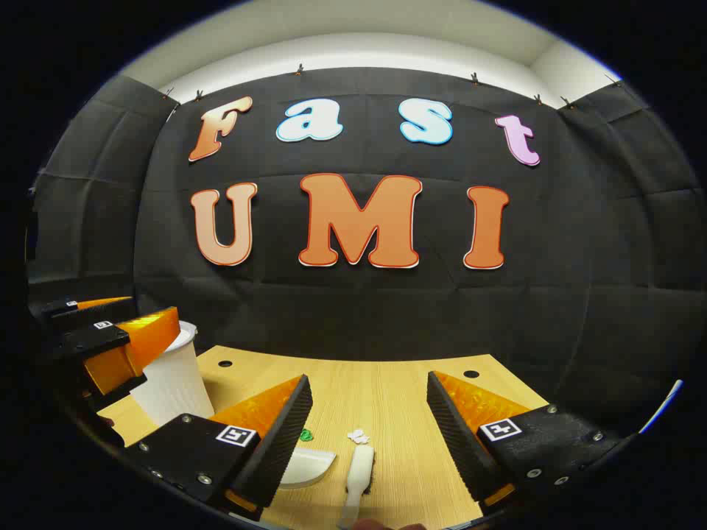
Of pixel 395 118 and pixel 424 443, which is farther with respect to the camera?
pixel 395 118

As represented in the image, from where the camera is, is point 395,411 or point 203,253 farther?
point 203,253

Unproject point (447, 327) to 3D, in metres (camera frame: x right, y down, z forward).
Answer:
(0.293, 0.223, 0.671)

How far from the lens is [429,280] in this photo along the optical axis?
0.66m

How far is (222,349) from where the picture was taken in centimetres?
70.7

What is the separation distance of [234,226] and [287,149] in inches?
12.58

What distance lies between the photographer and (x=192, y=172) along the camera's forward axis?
65.3 cm

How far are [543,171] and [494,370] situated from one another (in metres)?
0.83

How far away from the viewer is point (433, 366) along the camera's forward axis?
654 millimetres

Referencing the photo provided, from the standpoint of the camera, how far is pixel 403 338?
26.70 inches

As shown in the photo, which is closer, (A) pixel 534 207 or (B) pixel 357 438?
(B) pixel 357 438

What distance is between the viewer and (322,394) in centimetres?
51.6

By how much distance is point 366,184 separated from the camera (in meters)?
0.64

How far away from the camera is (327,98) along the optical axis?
2.036 ft

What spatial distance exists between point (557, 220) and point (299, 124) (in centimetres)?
98.9

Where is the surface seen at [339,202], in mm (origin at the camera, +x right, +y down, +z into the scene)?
(-41, -198, 633)

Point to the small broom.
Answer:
(357,475)

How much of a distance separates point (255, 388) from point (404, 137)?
3.062ft
